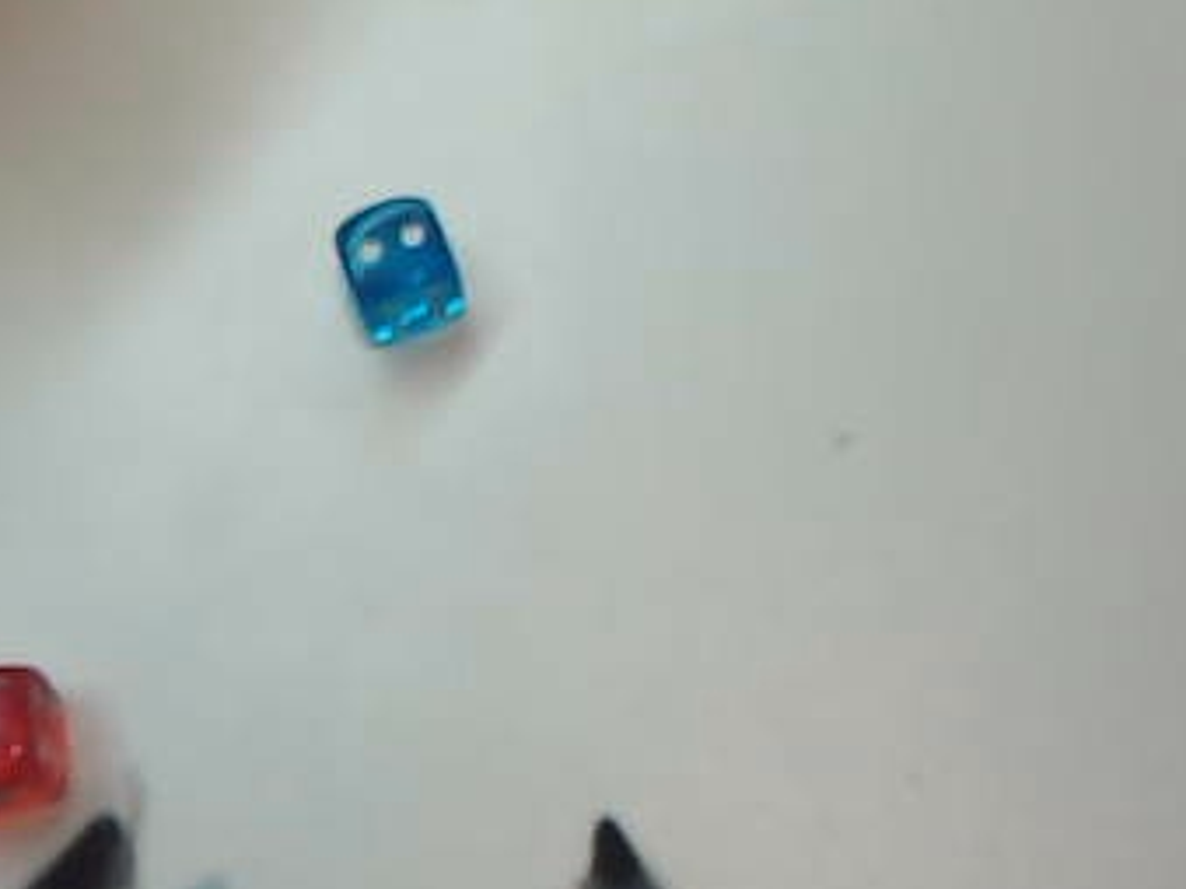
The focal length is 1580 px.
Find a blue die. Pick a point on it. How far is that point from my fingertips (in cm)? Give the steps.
Where the fingertips would meet: at (350, 882), depth ≈ 9.5 cm
Blue die: at (400, 274), depth ≈ 16.5 cm
Forward = object depth - fingertip depth = 16.5 - 9.5 = 7.0 cm
Right of the fingertips ≈ -0.2 cm
Down from the fingertips ≈ -3.5 cm
Distance = √(forward² + right² + down²) = √(7.0² + (-0.2)² + (-3.5)²) = 7.8 cm
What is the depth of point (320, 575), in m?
0.163
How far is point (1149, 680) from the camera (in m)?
0.151
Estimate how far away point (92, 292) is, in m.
0.180
